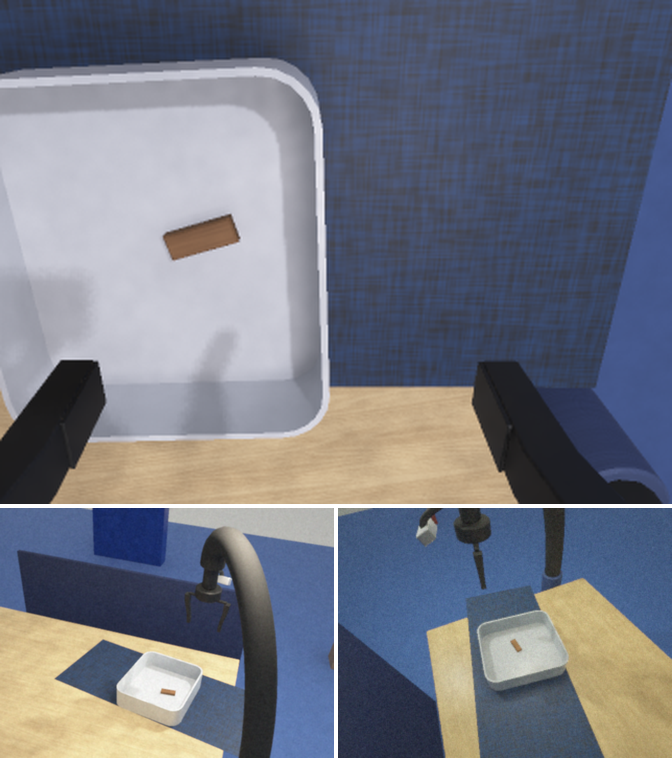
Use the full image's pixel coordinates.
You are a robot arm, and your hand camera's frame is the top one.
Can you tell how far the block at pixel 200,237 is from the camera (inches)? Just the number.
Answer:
15.0
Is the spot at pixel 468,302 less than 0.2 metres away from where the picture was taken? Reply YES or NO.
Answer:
NO
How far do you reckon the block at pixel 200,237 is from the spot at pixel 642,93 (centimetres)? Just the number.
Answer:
30.2
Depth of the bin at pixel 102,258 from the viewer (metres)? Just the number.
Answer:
0.393
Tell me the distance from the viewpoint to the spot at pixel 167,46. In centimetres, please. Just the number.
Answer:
34.2
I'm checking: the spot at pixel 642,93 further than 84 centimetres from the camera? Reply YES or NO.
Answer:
NO
